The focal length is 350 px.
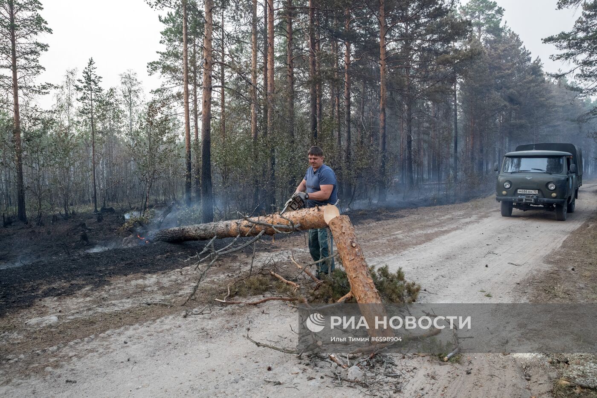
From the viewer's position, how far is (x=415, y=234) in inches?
399

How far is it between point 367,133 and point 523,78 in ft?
102

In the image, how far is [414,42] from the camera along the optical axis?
23469 millimetres

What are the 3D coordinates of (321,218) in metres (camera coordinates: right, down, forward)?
(0.32, 0.27, 4.82)

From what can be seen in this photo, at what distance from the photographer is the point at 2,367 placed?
340 cm

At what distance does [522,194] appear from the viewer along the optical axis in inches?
478

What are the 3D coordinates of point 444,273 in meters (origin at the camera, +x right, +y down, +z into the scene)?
(2.65, 1.36, 6.31)

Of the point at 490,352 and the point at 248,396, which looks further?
the point at 490,352

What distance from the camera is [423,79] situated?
2109cm

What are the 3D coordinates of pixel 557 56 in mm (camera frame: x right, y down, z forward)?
(15560, -8544, 20875)

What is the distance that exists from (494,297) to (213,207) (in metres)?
10.0

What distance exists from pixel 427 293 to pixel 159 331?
383 cm

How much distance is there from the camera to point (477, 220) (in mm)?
12430

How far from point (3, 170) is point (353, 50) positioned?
80.0 ft

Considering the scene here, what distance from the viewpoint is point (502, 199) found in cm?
1263

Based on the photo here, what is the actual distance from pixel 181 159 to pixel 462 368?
107 feet

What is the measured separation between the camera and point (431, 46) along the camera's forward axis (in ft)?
71.7

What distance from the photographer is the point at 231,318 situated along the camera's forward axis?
14.9ft

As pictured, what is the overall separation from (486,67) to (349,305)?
34.1m

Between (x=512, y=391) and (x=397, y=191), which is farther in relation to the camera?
(x=397, y=191)

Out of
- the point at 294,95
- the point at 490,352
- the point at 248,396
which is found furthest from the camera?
the point at 294,95

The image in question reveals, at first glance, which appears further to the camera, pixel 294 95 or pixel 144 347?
pixel 294 95

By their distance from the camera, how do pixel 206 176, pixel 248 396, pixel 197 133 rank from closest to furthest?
pixel 248 396, pixel 206 176, pixel 197 133
